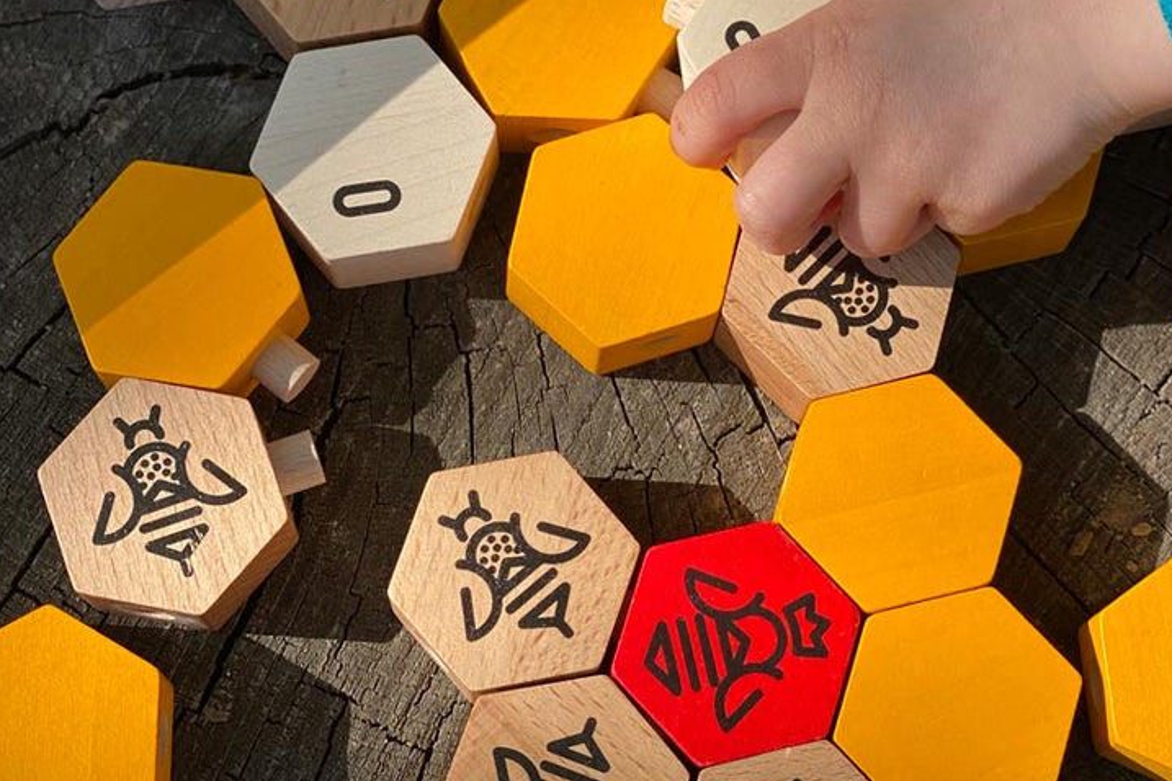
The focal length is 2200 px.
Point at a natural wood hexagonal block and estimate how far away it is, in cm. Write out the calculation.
Location: (172, 500)
Edge pixels: (46, 508), (322, 479)
Span in the image = sqrt((322 - 46)^2 + (508 - 479)^2) = 278 px
Real span: about 5.6 cm
Distance = focal length * real span / span in the image = 2200 * 5.6 / 278 = 44.3 cm
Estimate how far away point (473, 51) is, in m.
0.470
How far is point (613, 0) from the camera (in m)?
0.473
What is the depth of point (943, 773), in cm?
43.9
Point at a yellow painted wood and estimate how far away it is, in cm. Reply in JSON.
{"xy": [46, 739], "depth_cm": 43.8}
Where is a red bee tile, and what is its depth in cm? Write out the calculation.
Location: (736, 644)
Edge pixels: (625, 623), (850, 662)
Span in the image = sqrt((850 - 625)^2 + (662 - 623)^2) = 228 px
Real span: about 4.6 cm
Distance = focal length * real span / span in the image = 2200 * 4.6 / 228 = 44.4 cm
